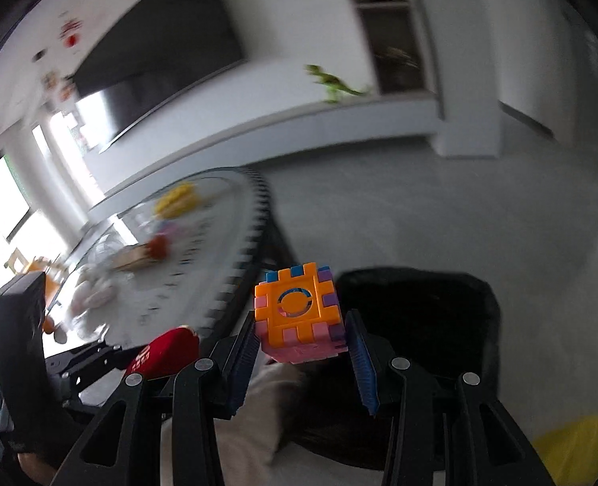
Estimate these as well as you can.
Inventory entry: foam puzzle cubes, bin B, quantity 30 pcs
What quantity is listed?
30 pcs

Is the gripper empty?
No, it is holding a colourful cube.

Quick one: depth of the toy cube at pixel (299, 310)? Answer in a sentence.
By my estimate, the toy cube at pixel (299, 310) is 9.8 cm from the camera.

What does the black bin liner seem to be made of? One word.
Plastic

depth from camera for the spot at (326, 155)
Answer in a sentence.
The distance between the lens and the spot at (326, 155) is 156.4 cm.

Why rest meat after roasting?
Resting lets the juices settle so the meat stays moist when cut.

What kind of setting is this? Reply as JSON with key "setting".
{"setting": "indoor room"}

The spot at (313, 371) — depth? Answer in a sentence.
The camera is separated from the spot at (313, 371) by 36.9 cm.

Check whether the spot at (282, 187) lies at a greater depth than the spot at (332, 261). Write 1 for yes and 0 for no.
1

